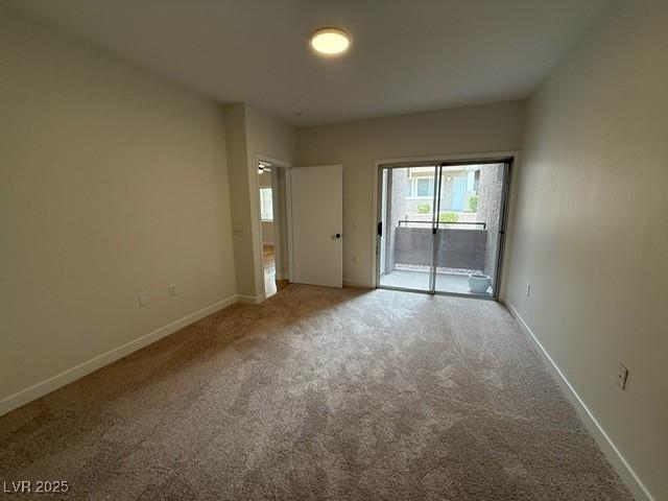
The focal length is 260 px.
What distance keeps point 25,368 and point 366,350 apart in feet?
8.04

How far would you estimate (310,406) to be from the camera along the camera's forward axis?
1.69 meters

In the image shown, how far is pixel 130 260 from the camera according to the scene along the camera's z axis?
2.29 m

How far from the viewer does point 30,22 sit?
166 cm

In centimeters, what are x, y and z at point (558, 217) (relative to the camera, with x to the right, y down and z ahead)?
(182, -27, 208)

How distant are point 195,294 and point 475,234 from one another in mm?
4336

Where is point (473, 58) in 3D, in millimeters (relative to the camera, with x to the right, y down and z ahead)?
(1185, -1629, 2189)

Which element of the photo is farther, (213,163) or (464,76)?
(213,163)

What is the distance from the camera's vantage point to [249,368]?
2.09m

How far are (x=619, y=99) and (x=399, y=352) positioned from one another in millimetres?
2215

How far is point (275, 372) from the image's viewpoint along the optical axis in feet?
6.71

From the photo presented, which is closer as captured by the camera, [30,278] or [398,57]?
[30,278]

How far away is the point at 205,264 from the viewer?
120 inches

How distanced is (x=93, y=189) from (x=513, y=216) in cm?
435

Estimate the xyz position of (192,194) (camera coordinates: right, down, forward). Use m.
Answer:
(-1.55, -0.61, 2.82)

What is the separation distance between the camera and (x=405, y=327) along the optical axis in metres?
2.81

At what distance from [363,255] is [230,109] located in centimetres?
268

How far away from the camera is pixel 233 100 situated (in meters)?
3.00

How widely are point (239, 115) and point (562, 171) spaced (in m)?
3.28

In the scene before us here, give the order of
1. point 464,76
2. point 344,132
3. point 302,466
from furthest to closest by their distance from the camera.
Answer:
point 344,132 → point 464,76 → point 302,466

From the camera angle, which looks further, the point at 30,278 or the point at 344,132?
the point at 344,132

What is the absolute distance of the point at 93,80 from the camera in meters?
1.98

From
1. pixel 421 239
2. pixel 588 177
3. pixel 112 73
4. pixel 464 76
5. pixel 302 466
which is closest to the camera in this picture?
pixel 302 466
